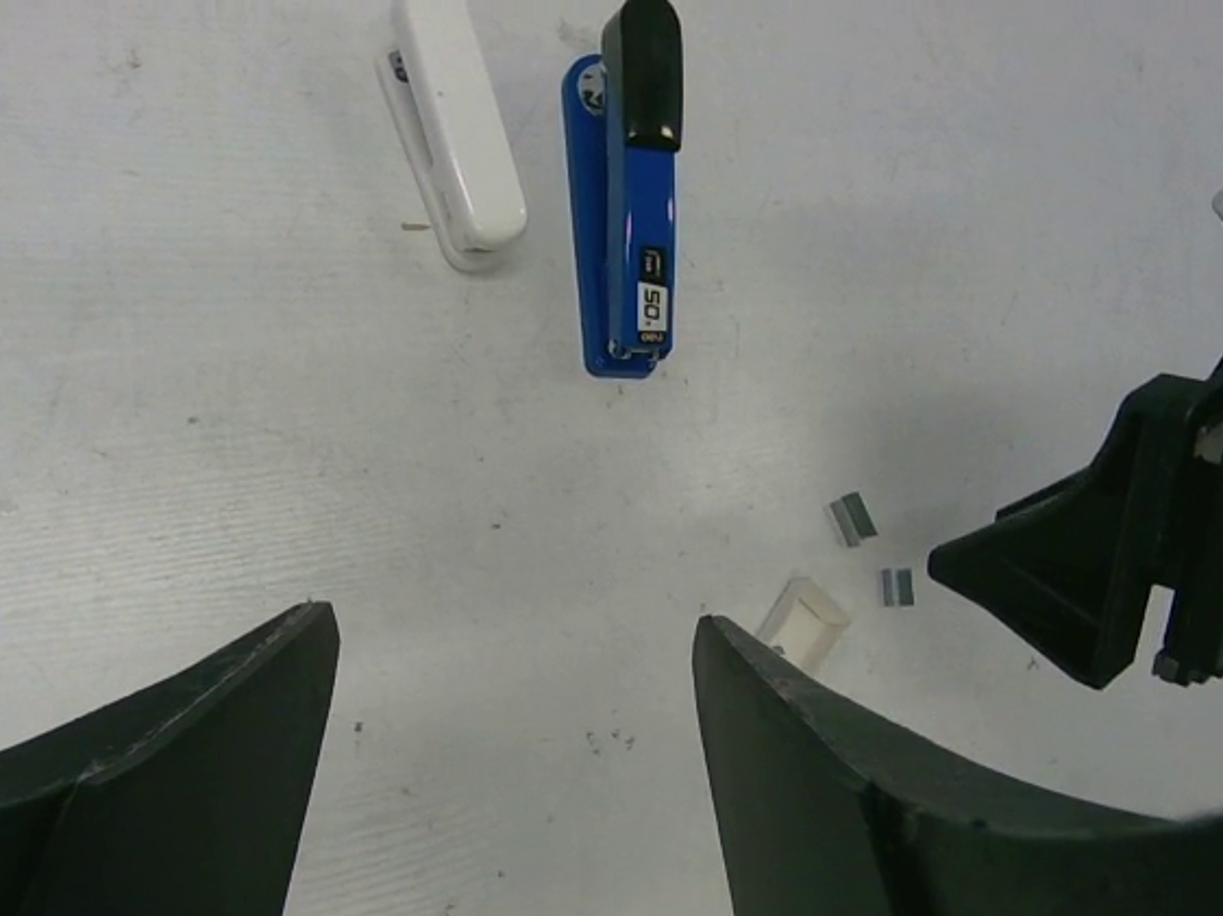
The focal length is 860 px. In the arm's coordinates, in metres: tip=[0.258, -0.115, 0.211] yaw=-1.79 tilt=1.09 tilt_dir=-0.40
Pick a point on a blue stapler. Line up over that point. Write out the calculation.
Blue stapler: at (623, 92)
Spot straight below the gripper: (365, 657)
Gap right in the picture ≈ 0.083 m
Gap up in the picture ≈ 0.222 m
Picture right, in the arm's axes = (cos(yaw), sin(yaw)) = (cos(-1.79), sin(-1.79)) = (-0.217, -0.976)
Picture up, in the arm's axes = (-sin(yaw), cos(yaw)) = (0.976, -0.217)
Move = gap right * picture right + gap up * picture up = 0.083 * (-0.217, -0.976) + 0.222 * (0.976, -0.217) = (0.199, -0.129) m
Target = tip + move = (0.258, -0.115) + (0.199, -0.129) = (0.457, -0.244) m
Length of the move = sqrt(0.199^2 + (-0.129)^2) = 0.237 m
Lined up before the move (within 0.02 m)? 0.237 >= 0.02, so no
